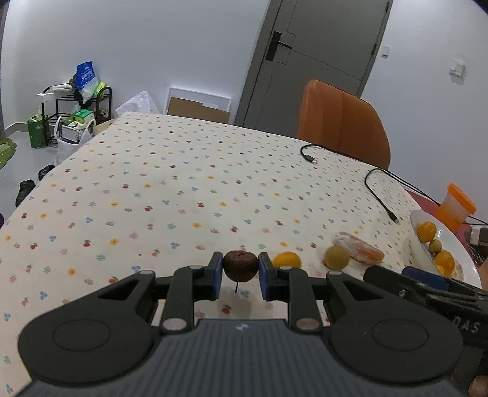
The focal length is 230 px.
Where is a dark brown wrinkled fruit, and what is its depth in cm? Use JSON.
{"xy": [239, 264], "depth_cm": 13.2}
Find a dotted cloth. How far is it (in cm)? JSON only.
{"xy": [160, 192], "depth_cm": 24.1}
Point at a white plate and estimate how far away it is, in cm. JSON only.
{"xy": [421, 253], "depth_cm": 23.5}
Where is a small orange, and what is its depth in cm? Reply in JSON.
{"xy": [426, 232], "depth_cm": 28.8}
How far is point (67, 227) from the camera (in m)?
0.164
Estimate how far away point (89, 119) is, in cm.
119.1
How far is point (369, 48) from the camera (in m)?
1.232
